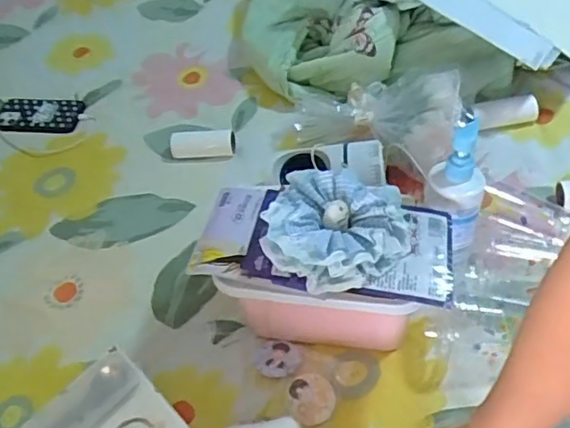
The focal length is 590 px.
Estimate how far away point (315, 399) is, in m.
0.662
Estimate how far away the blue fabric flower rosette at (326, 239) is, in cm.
59.0
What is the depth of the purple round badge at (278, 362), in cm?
71.4
